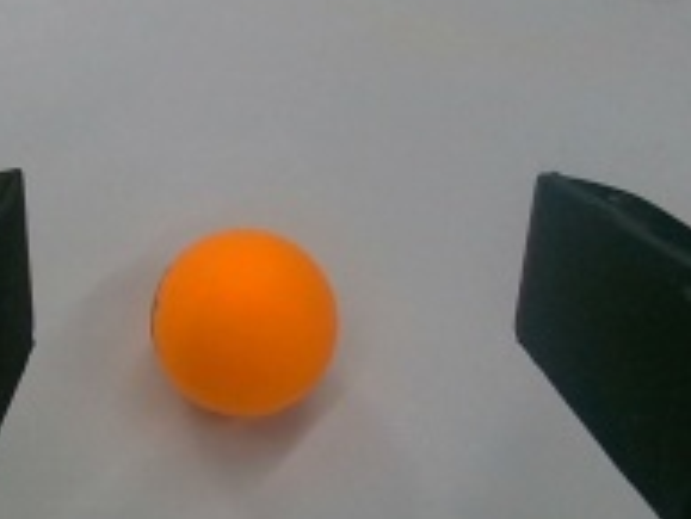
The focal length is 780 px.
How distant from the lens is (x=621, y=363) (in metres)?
0.093

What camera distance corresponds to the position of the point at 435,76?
0.269 meters

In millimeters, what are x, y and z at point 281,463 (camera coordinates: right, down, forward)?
(-15, 45, 175)

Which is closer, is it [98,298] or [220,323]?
[220,323]

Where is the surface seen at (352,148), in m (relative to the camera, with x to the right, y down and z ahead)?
(0.001, -0.034, 0.239)

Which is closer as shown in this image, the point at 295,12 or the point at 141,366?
the point at 141,366

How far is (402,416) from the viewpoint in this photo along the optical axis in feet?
0.628

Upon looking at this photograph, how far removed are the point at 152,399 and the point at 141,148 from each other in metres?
0.078

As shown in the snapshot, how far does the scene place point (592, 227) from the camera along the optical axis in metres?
0.098

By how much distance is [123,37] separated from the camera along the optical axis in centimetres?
24.1

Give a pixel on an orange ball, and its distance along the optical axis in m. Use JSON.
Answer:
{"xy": [245, 320], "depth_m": 0.155}

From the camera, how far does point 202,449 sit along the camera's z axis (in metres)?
0.172

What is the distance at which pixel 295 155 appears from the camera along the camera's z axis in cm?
23.1

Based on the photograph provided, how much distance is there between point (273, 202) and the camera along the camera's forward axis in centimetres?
21.8

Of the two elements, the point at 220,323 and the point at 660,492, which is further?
the point at 220,323

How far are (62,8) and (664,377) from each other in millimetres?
220

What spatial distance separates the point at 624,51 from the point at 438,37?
0.072 meters
